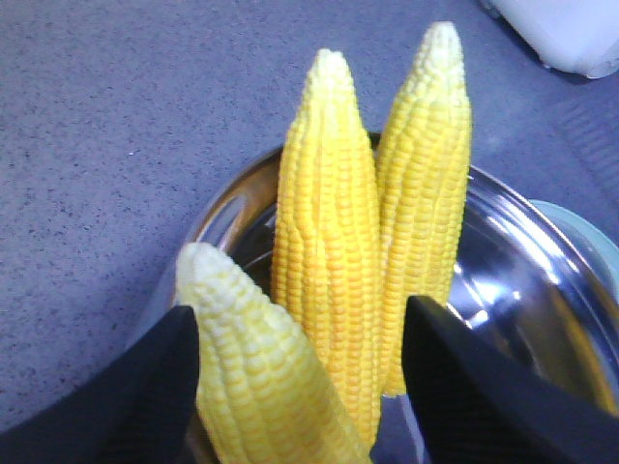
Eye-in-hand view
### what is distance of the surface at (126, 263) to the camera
Around 0.313 m.

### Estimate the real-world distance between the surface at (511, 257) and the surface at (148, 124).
Around 0.279 m.

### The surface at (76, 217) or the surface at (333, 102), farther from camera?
The surface at (76, 217).

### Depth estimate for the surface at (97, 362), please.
Around 0.277 m.

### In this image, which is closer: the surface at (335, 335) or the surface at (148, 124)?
The surface at (335, 335).

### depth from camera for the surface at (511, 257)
Around 0.284 m.

